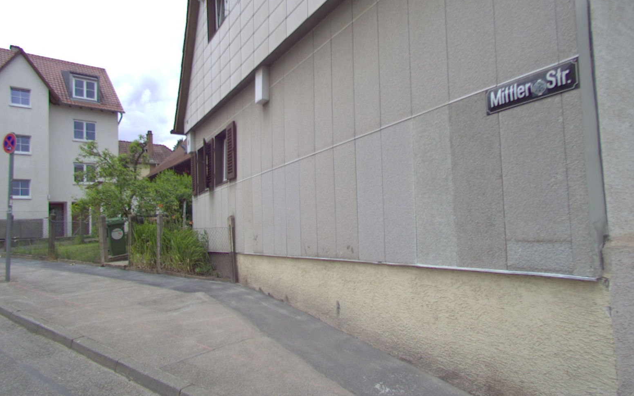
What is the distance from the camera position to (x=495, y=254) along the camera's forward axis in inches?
112

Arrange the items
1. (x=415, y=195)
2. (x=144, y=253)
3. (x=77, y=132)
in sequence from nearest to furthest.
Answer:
(x=415, y=195) < (x=144, y=253) < (x=77, y=132)

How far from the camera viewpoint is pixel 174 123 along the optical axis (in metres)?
10.3

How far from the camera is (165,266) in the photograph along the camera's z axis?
857cm

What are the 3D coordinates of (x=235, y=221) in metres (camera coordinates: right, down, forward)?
(-1.50, 0.41, 7.40)

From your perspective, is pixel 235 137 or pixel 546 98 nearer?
pixel 546 98

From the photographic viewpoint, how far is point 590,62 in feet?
7.94

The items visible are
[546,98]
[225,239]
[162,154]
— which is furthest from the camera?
[162,154]

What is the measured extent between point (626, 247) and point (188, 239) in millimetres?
8534

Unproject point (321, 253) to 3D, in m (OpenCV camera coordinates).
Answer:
(0.05, 0.64, 4.78)

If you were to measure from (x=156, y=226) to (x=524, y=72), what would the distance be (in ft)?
25.6

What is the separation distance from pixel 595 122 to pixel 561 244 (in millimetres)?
699

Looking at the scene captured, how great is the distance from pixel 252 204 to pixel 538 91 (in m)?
4.85

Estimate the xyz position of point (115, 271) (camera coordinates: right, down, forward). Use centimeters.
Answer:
(-473, 167, 937)

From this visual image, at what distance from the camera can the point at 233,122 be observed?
24.9 ft

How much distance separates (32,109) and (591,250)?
29.0 meters

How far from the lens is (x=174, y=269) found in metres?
8.31

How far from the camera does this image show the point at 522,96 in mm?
2674

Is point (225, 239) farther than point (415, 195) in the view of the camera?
Yes

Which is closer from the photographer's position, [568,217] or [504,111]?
[568,217]

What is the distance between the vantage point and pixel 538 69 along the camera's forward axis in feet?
8.65

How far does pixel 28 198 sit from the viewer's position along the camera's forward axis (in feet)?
89.6

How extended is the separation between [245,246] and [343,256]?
297cm
